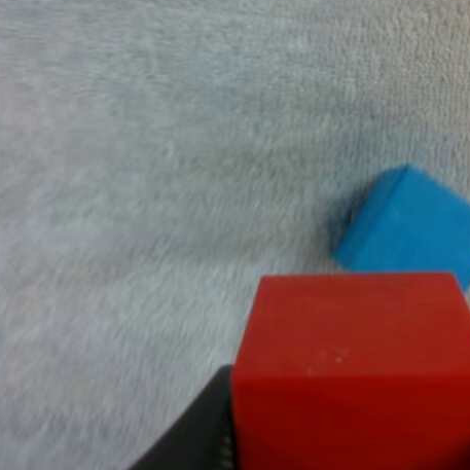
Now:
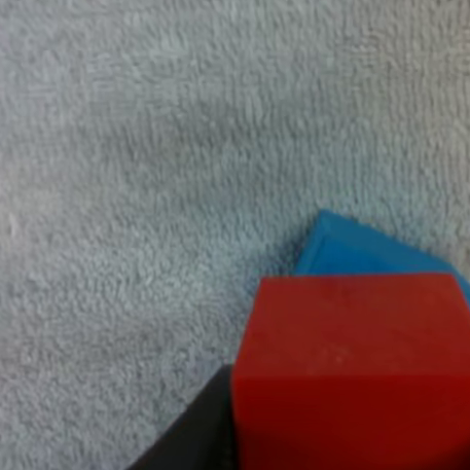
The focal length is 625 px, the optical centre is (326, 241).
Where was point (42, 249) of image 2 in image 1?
[186, 169]
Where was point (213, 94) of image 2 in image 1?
[325, 78]
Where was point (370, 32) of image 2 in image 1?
[433, 56]
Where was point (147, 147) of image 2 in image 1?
[273, 108]
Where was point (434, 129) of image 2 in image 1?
[466, 126]
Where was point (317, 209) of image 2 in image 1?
[380, 170]
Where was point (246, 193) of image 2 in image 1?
[334, 151]
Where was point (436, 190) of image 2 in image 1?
[462, 169]
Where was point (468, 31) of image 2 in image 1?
out of view
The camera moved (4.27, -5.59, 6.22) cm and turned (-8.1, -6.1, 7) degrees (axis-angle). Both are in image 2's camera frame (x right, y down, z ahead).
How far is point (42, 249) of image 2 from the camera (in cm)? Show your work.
Match in image 1: (186, 169)
Lens distortion: small
With the camera's turn undone = (186, 169) rotated by (8.1, 6.1, -7) degrees = (239, 94)
Shift in x = 239 - 42 = 197 px
Pixels from centre = 239 - 326 = -87 px
Depth = (focal length * move right - pixels from centre * move ahead) / shift = (625 * 4.27 - (-87) * 6.22) / 197 = (2668.75 - (-541.14)) / 197 = 3209.89 / 197 = 16.3 cm
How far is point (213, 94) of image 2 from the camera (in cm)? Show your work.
Match in image 1: (325, 78)
Lens distortion: small
With the camera's turn undone = (325, 78) rotated by (8.1, 6.1, -7) degrees = (367, -24)
Shift in x = 367 - 213 = 154 px
Pixels from centre = 367 - 326 = 41 px
Depth = (focal length * move right - pixels from centre * move ahead) / shift = (625 * 4.27 - 41 * 6.22) / 154 = (2668.75 - 255.02) / 154 = 2413.73 / 154 = 15.7 cm
